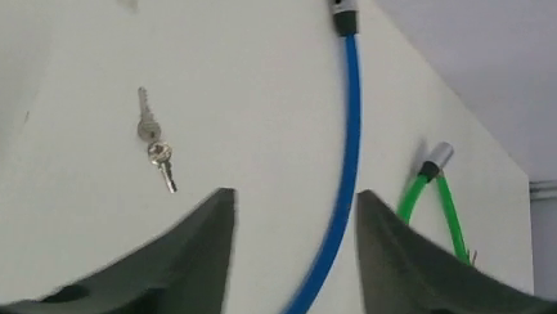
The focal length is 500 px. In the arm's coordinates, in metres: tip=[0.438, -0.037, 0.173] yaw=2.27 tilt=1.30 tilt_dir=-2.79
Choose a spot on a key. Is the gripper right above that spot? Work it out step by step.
Key: at (161, 151)
Where the gripper would land: (34, 229)
Gap right in the image ≈ 0.072 m
Gap up in the image ≈ 0.053 m
Image right, in the arm's axes = (cos(yaw), sin(yaw)) = (cos(2.27), sin(2.27)) = (-0.644, 0.765)
Image up, in the arm's axes = (-sin(yaw), cos(yaw)) = (-0.765, -0.644)
Move = gap right × image right + gap up × image up = 0.072 × (-0.644, 0.765) + 0.053 × (-0.765, -0.644) = (-0.087, 0.021) m
Target = tip + move = (0.438, -0.037) + (-0.087, 0.021) = (0.351, -0.016) m
Length of the move = √((-0.087)² + 0.021²) = 0.089 m
Lined up (within 0.02 m)? 0.089 ≥ 0.02, so no
